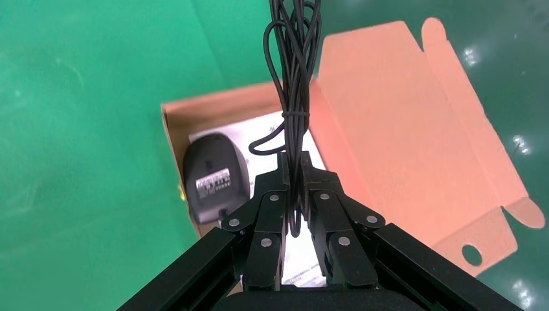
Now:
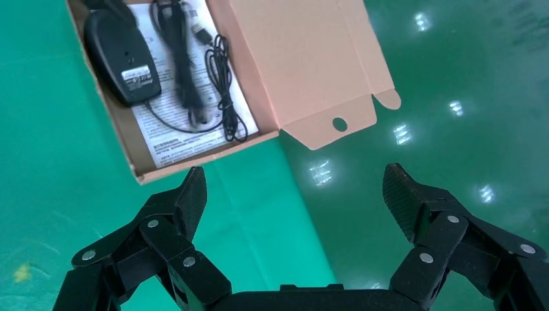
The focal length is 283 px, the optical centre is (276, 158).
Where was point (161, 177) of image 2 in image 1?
out of view
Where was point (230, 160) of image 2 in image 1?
hidden
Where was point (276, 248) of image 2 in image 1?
out of view
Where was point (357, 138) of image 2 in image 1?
hidden
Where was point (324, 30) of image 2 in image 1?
[439, 137]
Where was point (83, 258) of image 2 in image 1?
on the gripper
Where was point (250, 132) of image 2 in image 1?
hidden
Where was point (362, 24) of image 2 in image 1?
[479, 123]
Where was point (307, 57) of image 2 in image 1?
[424, 173]
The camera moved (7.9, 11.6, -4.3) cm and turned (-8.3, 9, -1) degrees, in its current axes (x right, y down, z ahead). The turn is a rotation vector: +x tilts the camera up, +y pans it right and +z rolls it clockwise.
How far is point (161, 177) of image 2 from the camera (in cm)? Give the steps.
Match in image 1: out of view, so can't triangulate
Depth ~ 34.6 cm
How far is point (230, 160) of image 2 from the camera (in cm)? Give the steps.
Match in image 1: hidden, so can't triangulate
Depth ~ 40.3 cm
